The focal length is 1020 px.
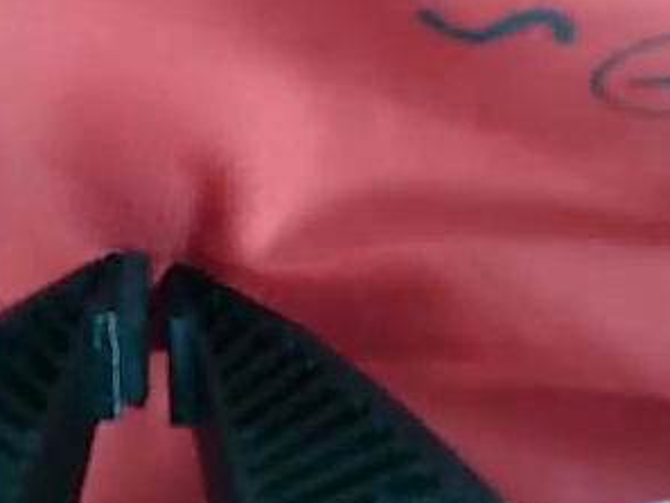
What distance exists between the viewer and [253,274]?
0.135 metres

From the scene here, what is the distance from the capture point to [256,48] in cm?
12.4

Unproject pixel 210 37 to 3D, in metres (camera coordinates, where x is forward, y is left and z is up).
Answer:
(0.122, 0.015, 0.026)

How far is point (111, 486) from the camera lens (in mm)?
142

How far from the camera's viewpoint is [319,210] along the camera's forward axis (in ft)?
0.437

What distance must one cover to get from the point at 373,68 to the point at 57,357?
53mm

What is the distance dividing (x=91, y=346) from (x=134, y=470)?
0.120ft

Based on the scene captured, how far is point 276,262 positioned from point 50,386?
4.1 centimetres

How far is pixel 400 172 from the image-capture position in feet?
0.441

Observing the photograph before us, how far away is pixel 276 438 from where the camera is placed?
9.8 centimetres

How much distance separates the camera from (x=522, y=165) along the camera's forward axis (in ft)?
0.451

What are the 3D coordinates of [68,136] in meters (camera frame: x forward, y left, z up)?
(0.123, 0.033, 0.014)

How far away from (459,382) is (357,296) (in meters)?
0.021

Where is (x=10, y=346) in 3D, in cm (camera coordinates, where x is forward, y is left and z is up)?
(10.6, 3.4, -1.0)

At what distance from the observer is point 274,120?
12.8 cm

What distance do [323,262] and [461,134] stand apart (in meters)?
0.024

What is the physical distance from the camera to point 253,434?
9.9cm

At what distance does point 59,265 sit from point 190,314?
2.2 cm
